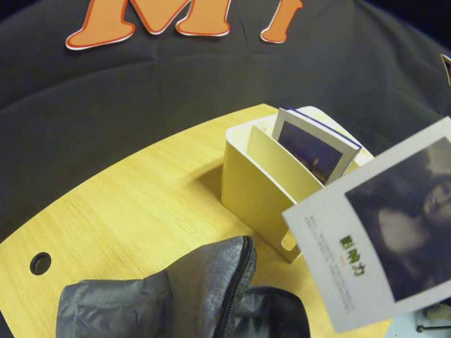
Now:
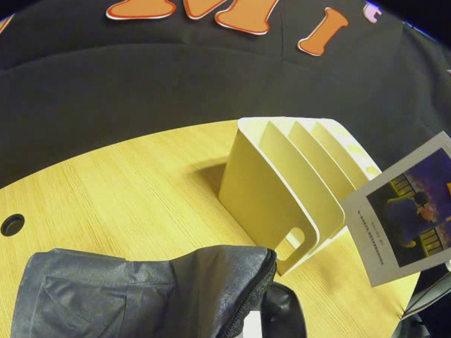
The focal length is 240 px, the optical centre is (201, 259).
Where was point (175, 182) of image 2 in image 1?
[178, 194]
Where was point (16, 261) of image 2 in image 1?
[55, 296]
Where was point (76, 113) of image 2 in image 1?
[68, 147]
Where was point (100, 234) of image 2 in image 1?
[126, 256]
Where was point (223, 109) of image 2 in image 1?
[206, 111]
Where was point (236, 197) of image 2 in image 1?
[237, 200]
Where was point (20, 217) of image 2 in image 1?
[45, 255]
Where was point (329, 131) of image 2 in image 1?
[310, 120]
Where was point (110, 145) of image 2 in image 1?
[108, 168]
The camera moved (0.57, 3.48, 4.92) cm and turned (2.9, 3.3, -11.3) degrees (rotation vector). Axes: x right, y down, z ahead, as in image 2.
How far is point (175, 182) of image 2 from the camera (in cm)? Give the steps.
Match in image 1: (178, 194)
Lens distortion: too large to triangulate
Depth by eye ≈ 47.8 cm
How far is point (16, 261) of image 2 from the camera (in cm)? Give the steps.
Match in image 1: (55, 296)
Lens distortion: too large to triangulate
Depth by eye ≈ 33.2 cm
